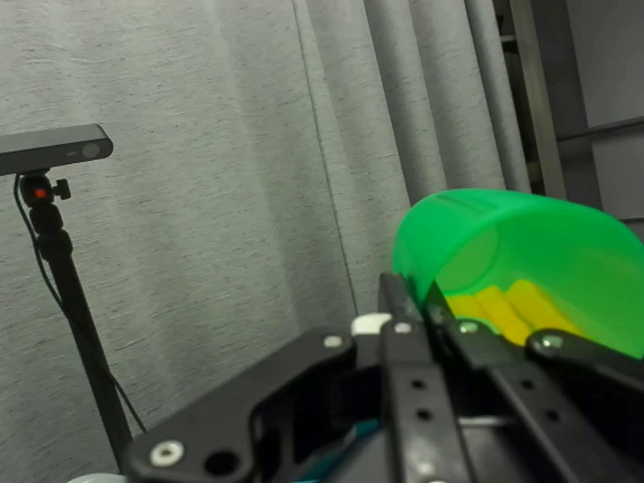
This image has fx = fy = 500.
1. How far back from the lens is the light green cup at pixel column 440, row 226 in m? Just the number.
0.169
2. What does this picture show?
A black robotic gripper holds a tilted green cup with yellow pieces inside, in front of a grey curtain with a camera on a stand to the left.
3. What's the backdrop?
A grey curtain indoors
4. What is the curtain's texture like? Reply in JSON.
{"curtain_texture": "fine horizontal streaks"}
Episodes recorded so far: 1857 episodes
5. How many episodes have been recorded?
So far, 1857 episodes have been recorded.
